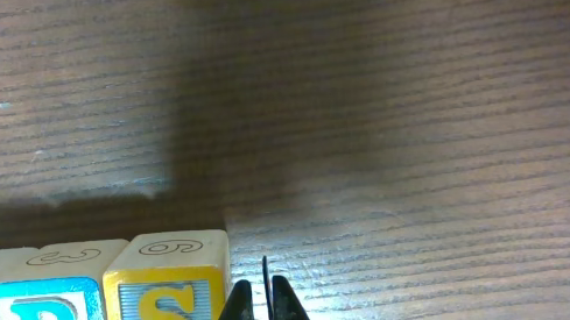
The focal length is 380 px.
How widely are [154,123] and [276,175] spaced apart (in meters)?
0.042

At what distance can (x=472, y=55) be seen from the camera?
12.4cm

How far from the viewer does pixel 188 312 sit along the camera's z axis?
9.2cm

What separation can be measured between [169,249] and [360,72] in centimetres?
7.8

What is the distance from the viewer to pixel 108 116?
0.113 m

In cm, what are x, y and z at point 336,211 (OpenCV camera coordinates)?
(1.6, 1.7, 12.5)

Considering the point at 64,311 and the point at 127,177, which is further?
the point at 127,177

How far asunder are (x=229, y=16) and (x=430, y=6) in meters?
0.062

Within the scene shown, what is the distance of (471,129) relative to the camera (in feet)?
0.416

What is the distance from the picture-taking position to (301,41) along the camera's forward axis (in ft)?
0.386

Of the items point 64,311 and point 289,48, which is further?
point 289,48

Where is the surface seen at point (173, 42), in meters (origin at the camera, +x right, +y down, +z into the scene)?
(-0.034, -0.036, 0.113)

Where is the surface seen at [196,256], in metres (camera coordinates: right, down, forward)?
(-0.023, 0.025, 0.097)

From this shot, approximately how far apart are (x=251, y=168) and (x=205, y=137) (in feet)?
0.056

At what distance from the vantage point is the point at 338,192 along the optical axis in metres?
0.124

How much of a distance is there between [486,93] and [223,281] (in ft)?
0.327

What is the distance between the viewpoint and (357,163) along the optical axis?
0.406 ft

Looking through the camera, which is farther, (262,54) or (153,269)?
(262,54)

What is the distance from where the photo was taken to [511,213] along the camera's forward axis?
131mm

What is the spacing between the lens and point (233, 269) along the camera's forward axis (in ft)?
0.403

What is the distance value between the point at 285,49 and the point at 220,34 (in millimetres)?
20
